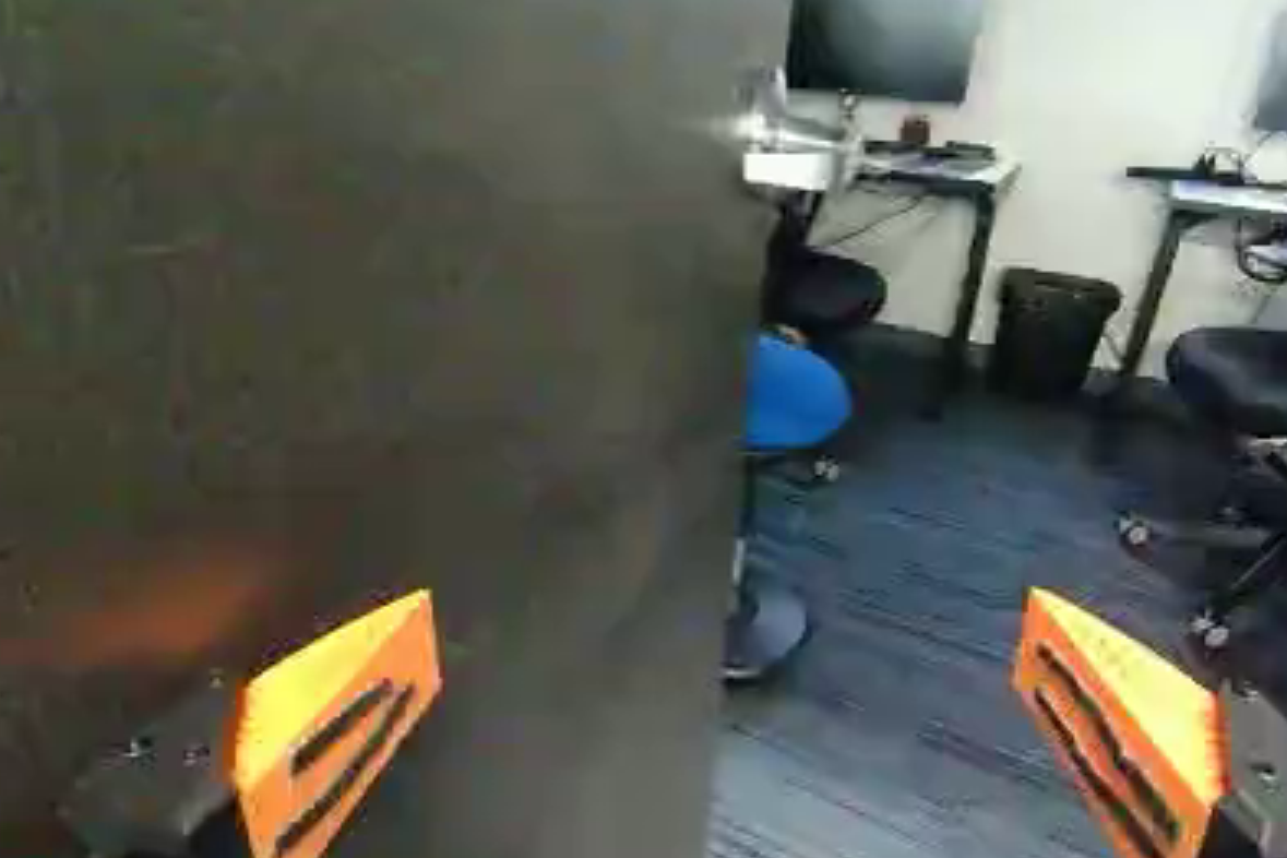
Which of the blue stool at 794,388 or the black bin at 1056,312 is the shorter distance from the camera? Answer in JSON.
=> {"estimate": "blue stool"}
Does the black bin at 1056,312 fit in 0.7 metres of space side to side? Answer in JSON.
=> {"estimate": true}
